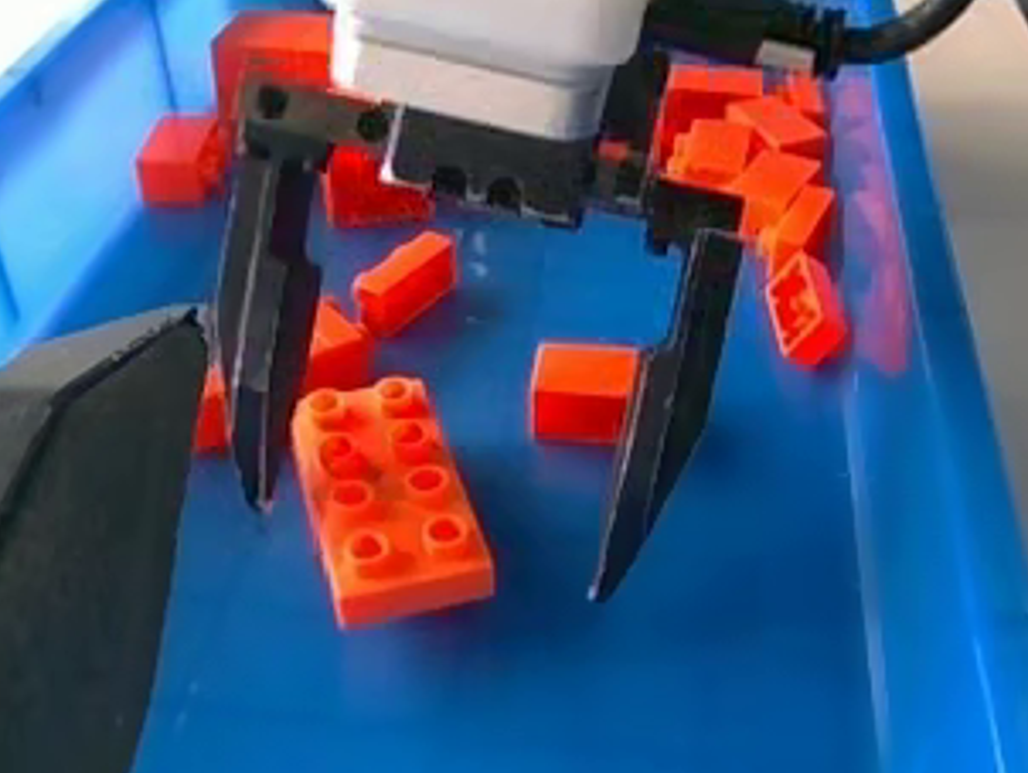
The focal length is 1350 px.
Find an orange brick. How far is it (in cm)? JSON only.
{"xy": [382, 505], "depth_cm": 26.5}
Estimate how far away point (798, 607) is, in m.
0.266
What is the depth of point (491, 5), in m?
0.190
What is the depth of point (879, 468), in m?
0.276
